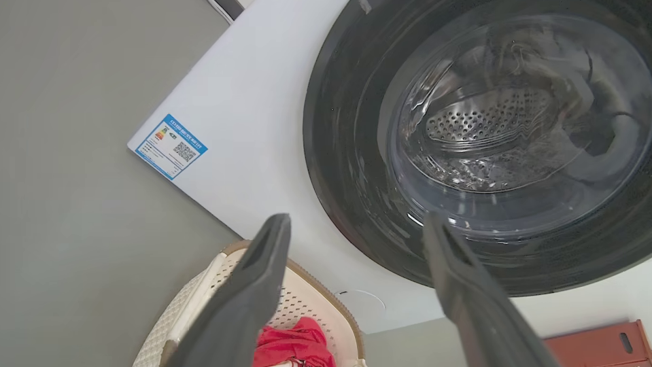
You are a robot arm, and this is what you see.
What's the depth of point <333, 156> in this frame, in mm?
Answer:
409 millimetres
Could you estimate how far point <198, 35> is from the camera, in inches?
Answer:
30.5 inches
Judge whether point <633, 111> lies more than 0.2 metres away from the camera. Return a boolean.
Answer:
true
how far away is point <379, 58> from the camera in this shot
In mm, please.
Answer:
332 millimetres
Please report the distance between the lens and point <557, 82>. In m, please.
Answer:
0.339 metres
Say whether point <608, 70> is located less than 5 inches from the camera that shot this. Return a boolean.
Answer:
false
